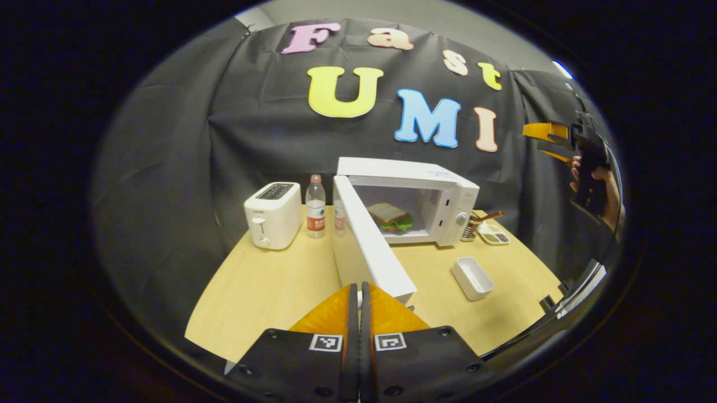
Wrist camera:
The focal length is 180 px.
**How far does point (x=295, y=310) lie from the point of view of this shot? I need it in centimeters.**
Approx. 32.8 centimeters.

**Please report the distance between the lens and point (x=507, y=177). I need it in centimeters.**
Approx. 86.2 centimeters.

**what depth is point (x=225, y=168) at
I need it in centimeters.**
Approx. 67.6 centimeters.

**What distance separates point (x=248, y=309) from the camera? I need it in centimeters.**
Approx. 29.5 centimeters.

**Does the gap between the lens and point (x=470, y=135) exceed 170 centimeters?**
No.

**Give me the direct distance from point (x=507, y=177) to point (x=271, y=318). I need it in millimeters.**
Approx. 1399 millimeters.

